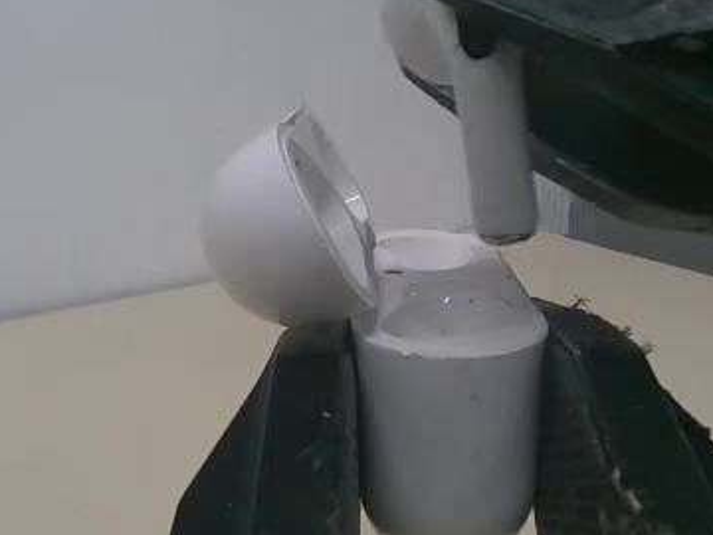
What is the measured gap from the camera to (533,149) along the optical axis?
77mm

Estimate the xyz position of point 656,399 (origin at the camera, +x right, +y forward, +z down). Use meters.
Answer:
(0.027, 0.069, 0.012)

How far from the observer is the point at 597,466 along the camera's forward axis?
6.5 cm

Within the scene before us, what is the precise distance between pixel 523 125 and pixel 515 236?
0.01m

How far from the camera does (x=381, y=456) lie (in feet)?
0.26

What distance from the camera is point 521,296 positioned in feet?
0.28

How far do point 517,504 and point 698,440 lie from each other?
0.02 metres

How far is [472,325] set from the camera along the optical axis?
0.08 metres

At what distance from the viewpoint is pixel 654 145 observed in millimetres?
71

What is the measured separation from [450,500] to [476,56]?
43mm

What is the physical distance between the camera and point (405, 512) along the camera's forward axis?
0.08m

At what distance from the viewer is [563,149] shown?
76mm

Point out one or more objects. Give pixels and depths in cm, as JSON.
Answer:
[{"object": "earbud case", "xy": [450, 434], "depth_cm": 7.6}]

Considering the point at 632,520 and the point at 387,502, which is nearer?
the point at 632,520

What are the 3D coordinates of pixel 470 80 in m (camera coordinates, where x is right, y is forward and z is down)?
(0.010, 0.067, -0.016)
